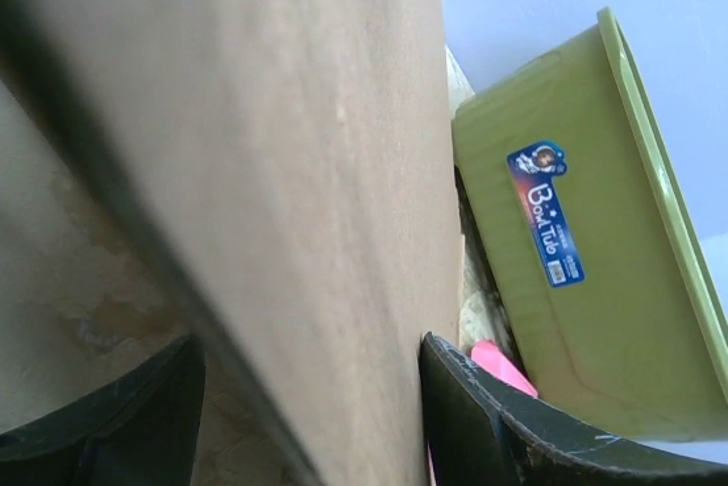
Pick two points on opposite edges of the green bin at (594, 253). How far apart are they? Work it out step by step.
Real span ~ 33.1 cm
Edges: (528, 65), (658, 438)
Span in the image = sqrt((658 - 528)**2 + (438 - 65)**2) = 395 px
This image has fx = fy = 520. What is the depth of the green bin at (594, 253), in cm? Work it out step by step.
Distance from the camera = focal length * real span / span in the image = 520 * 33.1 / 395 = 43.6 cm
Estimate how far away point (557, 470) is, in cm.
6.4
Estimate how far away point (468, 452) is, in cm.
10.2
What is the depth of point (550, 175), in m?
0.421
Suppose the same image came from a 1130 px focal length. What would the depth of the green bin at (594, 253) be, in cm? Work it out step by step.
Distance from the camera = focal length * real span / span in the image = 1130 * 33.1 / 395 = 94.7 cm
